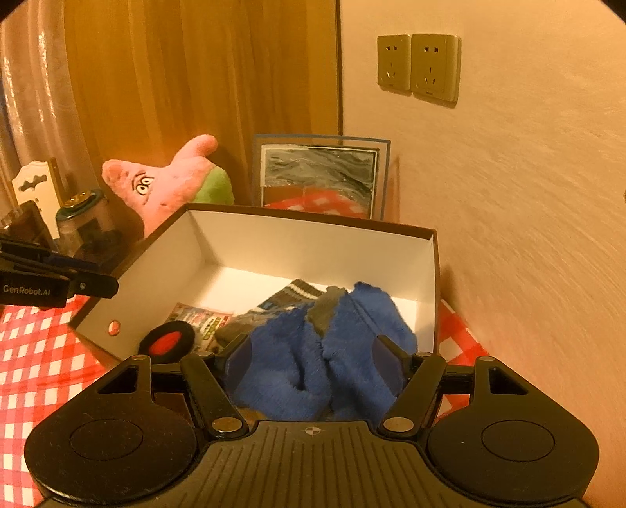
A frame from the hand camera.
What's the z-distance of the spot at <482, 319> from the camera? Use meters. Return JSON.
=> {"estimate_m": 0.316}
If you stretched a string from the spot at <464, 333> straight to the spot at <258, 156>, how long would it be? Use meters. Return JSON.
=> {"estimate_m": 0.405}
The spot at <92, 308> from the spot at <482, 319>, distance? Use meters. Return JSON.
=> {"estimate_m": 0.459}
